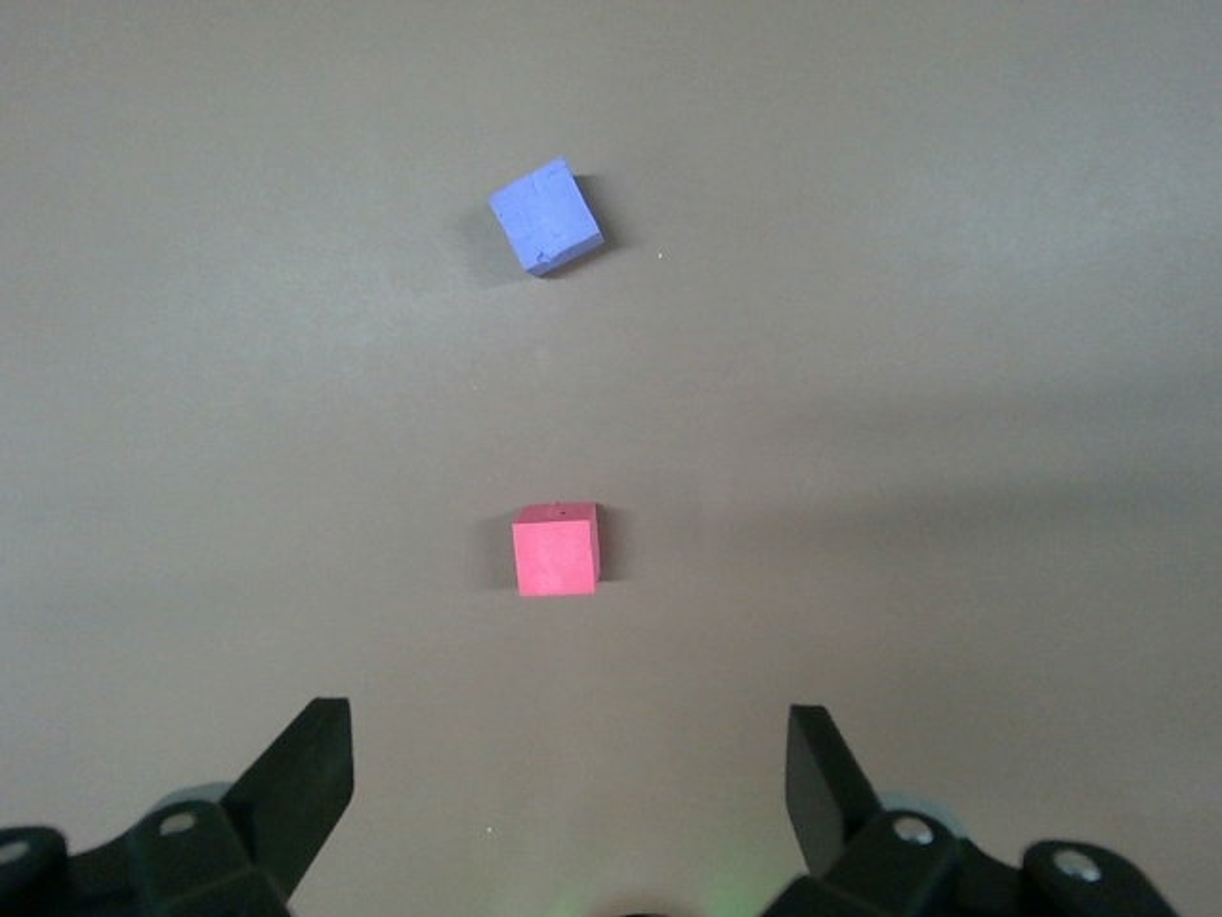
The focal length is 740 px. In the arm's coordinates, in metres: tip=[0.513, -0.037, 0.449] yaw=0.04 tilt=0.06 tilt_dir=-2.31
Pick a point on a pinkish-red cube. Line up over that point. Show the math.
Pinkish-red cube: at (554, 533)
Spot straight below the gripper: (628, 469)
Offset right in the picture ≈ -0.057 m
Offset up in the picture ≈ -0.042 m
Picture right, in the arm's axes = (cos(yaw), sin(yaw)) = (cos(0.04), sin(0.04)) = (0.999, 0.040)
Picture up, in the arm's axes = (-sin(yaw), cos(yaw)) = (-0.040, 0.999)
Move = offset right × picture right + offset up × picture up = -0.057 × (0.999, 0.040) + (-0.042) × (-0.040, 0.999) = (-0.055, -0.044) m
Goal = tip + move = (0.513, -0.037) + (-0.055, -0.044) = (0.458, -0.081) m
Length of the move = √((-0.055)² + (-0.044)²) = 0.070 m
Lined up before the move (within 0.02 m)? 0.070 ≥ 0.02, so no
